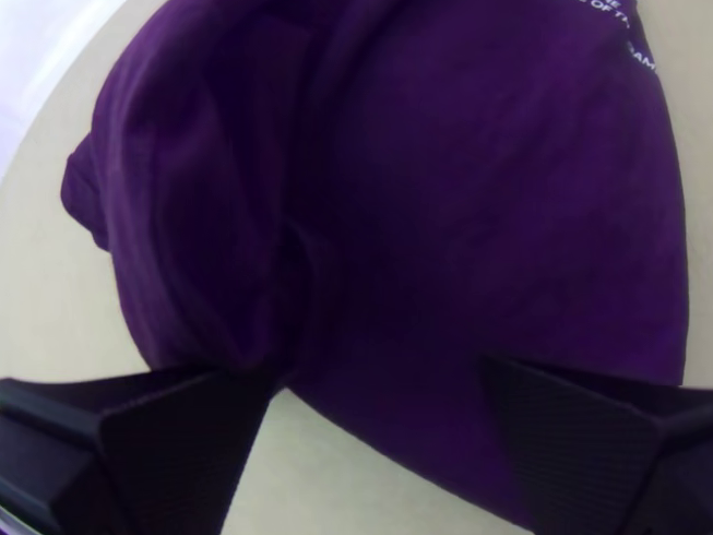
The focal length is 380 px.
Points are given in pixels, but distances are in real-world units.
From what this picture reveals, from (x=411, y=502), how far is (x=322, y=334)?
3.50 inches

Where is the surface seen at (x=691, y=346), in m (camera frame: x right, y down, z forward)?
(0.151, 0.036, 0.117)

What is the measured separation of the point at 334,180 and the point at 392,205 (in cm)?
2.3

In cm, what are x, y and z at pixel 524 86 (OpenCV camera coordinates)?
(6.1, -6.7, 11.7)

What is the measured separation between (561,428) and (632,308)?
0.225ft

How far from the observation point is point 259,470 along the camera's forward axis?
0.522ft

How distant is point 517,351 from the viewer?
0.383 ft

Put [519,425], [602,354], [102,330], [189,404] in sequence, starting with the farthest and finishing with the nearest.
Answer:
[102,330]
[602,354]
[519,425]
[189,404]

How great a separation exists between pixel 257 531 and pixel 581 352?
175 mm

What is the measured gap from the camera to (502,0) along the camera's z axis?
0.121 metres

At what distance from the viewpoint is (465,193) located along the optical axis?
12.0 centimetres

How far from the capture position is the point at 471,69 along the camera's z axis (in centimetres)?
12.0

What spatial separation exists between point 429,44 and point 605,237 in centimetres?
9.5

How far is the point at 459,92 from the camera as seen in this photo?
12.0 cm

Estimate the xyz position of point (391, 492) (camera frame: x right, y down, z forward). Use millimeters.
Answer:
(14, 99, 144)

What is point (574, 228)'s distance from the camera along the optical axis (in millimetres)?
112

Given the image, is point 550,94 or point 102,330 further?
point 102,330

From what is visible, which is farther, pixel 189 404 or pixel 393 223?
pixel 393 223

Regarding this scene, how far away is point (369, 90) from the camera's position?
0.126m

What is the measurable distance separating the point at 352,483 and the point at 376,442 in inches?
1.52

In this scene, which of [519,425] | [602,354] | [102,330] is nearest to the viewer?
[519,425]

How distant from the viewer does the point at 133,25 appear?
0.757 feet
